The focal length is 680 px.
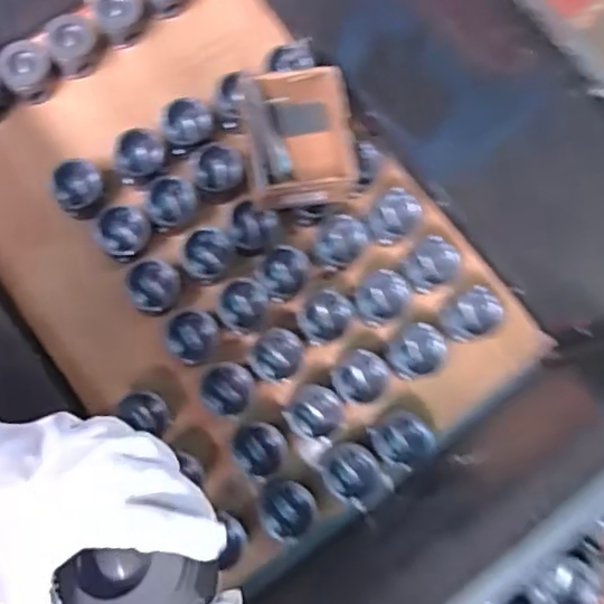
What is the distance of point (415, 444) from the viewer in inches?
43.23

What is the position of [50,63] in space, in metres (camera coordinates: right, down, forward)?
(-0.440, -0.416, 1.126)

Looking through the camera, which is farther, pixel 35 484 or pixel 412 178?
pixel 412 178

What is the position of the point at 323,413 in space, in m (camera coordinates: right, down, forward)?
(0.027, 0.176, 1.104)

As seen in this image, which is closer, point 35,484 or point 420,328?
point 35,484

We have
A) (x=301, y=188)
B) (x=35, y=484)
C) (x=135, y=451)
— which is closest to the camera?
(x=35, y=484)

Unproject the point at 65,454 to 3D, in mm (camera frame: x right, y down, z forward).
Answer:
(-125, 79, 345)

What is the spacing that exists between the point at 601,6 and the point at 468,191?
0.343 meters

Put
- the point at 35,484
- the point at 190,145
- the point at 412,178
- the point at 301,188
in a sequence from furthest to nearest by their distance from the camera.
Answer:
the point at 412,178 > the point at 190,145 > the point at 301,188 > the point at 35,484

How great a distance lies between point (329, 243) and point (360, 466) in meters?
0.366

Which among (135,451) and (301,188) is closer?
(135,451)

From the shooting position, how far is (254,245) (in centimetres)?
113.2

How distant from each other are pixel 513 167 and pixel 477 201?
0.085 meters

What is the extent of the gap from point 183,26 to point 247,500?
2.742 feet

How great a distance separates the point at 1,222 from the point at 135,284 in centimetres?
25.7

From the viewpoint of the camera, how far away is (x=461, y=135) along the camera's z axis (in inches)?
47.60

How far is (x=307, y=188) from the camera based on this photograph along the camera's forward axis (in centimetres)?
104.0

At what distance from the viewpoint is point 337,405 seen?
1.084 m

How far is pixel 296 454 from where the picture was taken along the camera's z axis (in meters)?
1.093

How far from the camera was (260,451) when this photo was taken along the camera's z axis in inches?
42.22

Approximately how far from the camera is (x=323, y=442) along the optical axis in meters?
1.085

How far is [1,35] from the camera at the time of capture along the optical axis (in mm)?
1101

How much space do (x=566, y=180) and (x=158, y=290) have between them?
0.674 metres
